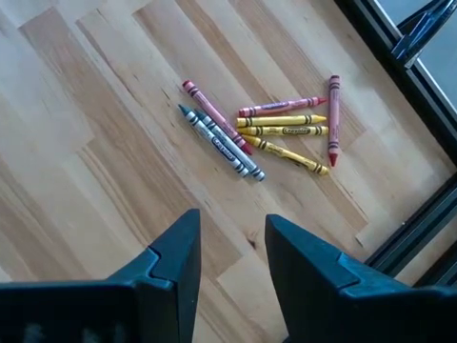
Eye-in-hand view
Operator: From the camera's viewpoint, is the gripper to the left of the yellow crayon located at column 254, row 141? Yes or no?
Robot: yes
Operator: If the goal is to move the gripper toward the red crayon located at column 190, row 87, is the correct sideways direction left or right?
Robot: left
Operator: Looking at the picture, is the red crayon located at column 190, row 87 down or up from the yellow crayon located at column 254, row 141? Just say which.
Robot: up
